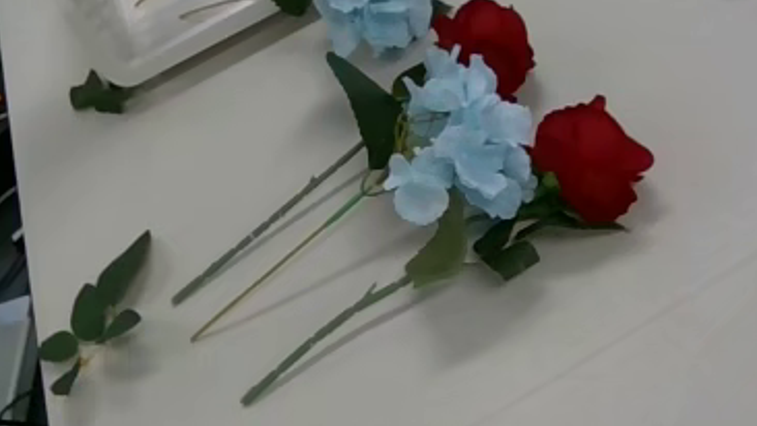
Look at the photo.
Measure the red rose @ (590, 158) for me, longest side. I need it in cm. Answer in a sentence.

At full length, the red rose @ (590, 158) measures close to 7.6 cm.

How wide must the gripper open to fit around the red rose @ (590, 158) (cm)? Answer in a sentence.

The physical width of the red rose @ (590, 158) comes out to 5.2 cm.

